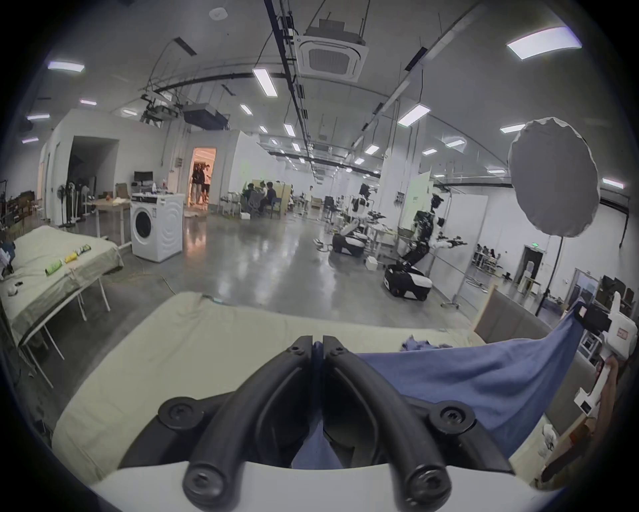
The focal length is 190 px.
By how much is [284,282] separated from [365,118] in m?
7.288

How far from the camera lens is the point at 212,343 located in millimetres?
626

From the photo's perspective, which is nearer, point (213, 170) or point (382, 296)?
point (382, 296)

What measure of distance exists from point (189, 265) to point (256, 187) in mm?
4816

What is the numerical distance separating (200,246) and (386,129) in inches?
283.35

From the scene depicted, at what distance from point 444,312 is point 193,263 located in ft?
11.881

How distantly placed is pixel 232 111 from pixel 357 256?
7.175 meters

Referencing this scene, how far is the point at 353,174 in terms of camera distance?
24.459 feet

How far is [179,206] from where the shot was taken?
2.092 metres

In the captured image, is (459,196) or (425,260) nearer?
(459,196)

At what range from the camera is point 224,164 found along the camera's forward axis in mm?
5825

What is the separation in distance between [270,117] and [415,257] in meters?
7.415

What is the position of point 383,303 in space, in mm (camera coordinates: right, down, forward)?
(829, 601, 2334)

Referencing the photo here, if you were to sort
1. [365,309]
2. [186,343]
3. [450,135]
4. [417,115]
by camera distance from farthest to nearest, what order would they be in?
[450,135] → [417,115] → [365,309] → [186,343]

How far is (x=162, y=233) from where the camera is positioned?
72.62 inches

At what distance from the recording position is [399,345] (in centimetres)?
85.8

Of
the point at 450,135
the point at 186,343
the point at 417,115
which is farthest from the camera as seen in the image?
the point at 450,135

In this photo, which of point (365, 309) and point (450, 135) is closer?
point (365, 309)

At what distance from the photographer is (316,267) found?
3.118 m

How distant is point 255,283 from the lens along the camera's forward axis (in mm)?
2155

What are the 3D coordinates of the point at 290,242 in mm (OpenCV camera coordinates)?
(-665, -330, 4238)

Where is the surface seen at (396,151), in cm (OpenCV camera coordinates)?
(257.8, -354.3, 538.2)

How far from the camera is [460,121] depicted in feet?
14.022
